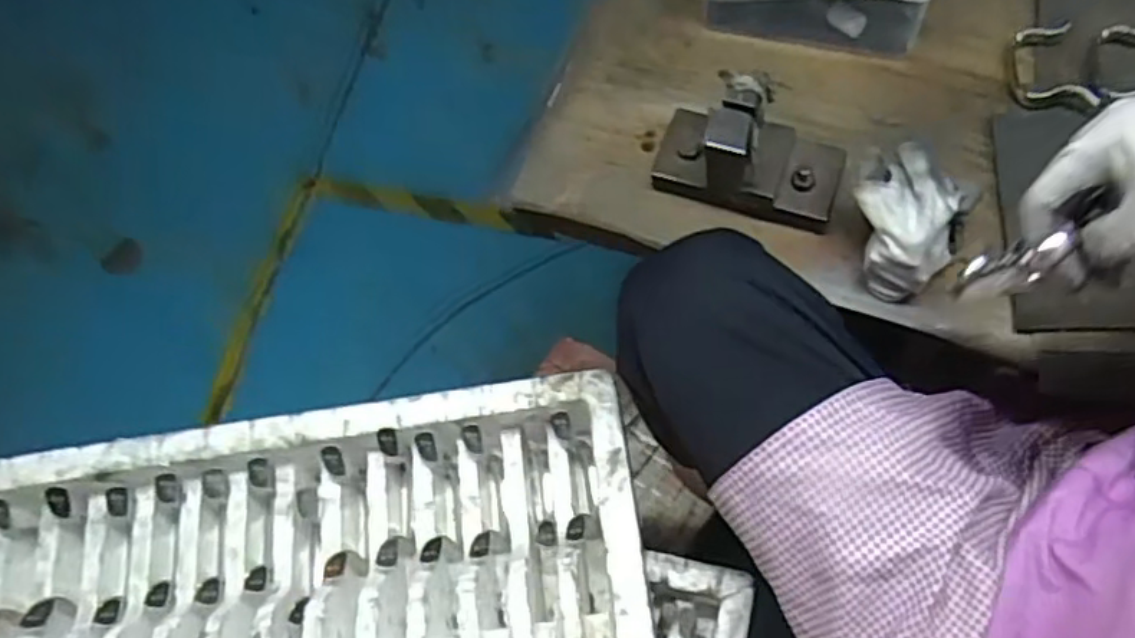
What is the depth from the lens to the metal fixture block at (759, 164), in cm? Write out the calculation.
Edge pixels: (666, 127), (842, 177)
Real size across the line of sight ≈ 12.8 cm
Size in the image = √((842 − 666)² + (177 − 127)²) = 183 px
Focal length ≈ 810 px
Distance = focal length × real size ÷ size in the image = 810 × 12.8 ÷ 183 = 56.7 cm
